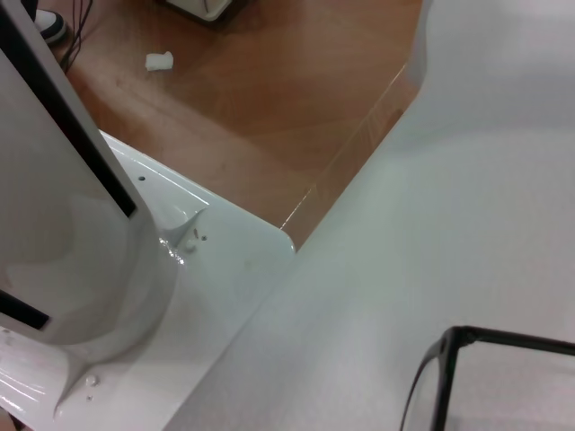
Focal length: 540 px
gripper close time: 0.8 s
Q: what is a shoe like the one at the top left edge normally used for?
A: protecting the foot while walking
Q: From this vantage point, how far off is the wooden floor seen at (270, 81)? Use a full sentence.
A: The camera is separated from the wooden floor seen at (270, 81) by 1.202 m.
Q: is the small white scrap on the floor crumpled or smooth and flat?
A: it looks crumpled.
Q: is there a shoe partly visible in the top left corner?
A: yes, part of a dark shoe with a white edge is visible there.
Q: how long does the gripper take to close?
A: 0.8 s
